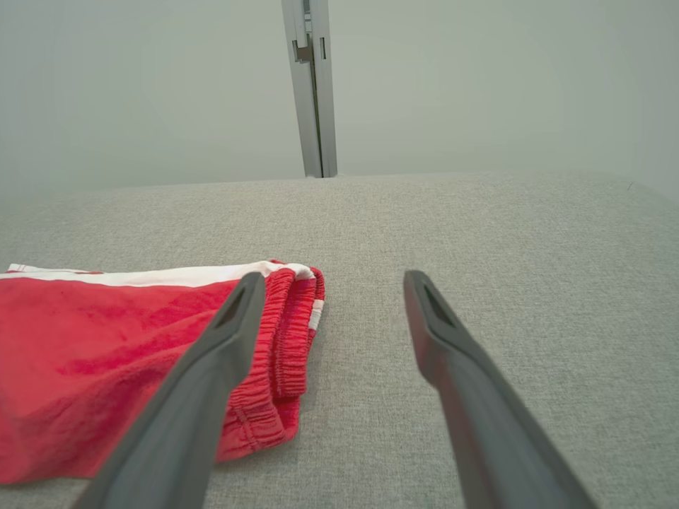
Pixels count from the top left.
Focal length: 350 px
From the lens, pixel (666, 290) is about 271 millimetres away.
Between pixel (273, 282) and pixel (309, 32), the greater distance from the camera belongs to pixel (309, 32).
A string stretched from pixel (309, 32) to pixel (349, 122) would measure 175 millimetres.
